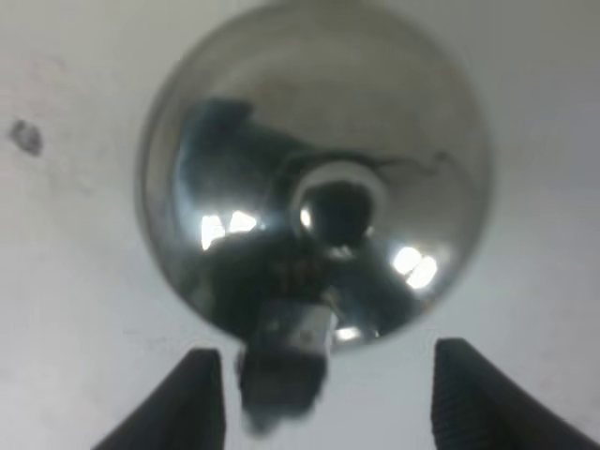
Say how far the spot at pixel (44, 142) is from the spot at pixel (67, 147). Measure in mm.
7 mm

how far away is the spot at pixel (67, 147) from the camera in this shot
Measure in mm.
202 mm

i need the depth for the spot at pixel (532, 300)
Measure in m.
0.237 m

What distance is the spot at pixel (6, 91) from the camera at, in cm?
19.6 cm

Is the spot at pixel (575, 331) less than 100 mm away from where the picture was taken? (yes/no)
No

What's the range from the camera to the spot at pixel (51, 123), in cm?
20.0 cm

